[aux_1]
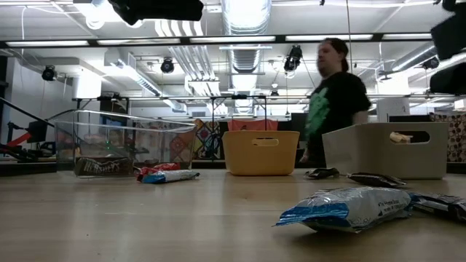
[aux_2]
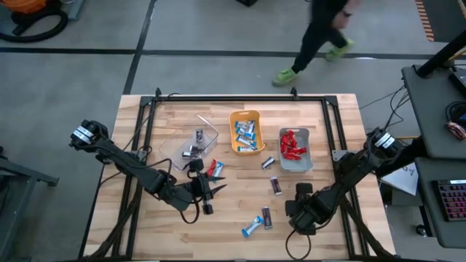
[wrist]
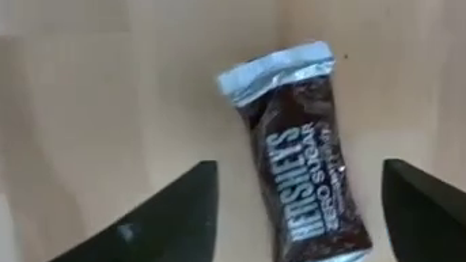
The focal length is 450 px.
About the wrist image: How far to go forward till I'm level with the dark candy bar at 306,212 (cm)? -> 1 centimeter forward.
